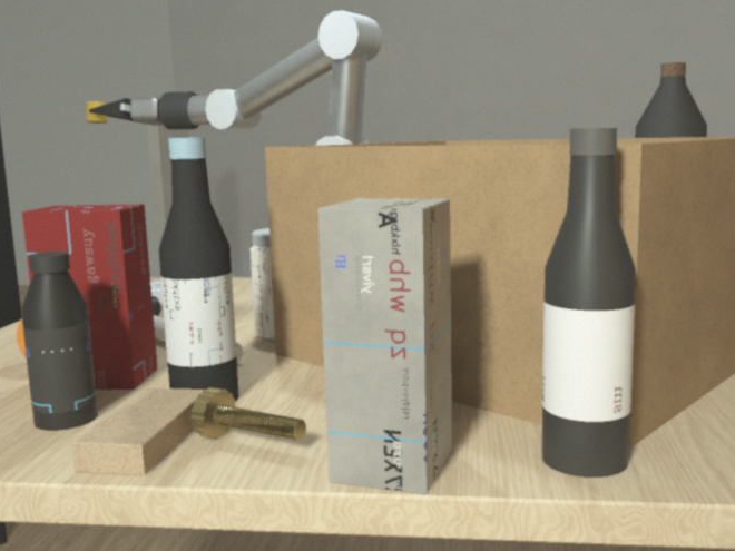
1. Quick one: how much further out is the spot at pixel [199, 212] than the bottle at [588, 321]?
I'd say 15 cm.
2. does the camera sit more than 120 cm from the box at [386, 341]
Nope
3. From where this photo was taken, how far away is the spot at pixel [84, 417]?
Around 64 cm.
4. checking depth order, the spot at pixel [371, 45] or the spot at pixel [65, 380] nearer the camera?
Going with the spot at pixel [65, 380].
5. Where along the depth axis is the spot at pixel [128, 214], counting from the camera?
Looks like 72 cm.
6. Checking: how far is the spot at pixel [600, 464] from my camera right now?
Approximately 51 cm.
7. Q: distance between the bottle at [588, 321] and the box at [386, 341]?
My estimate is 13 cm.
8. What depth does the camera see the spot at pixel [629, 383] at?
Around 51 cm.
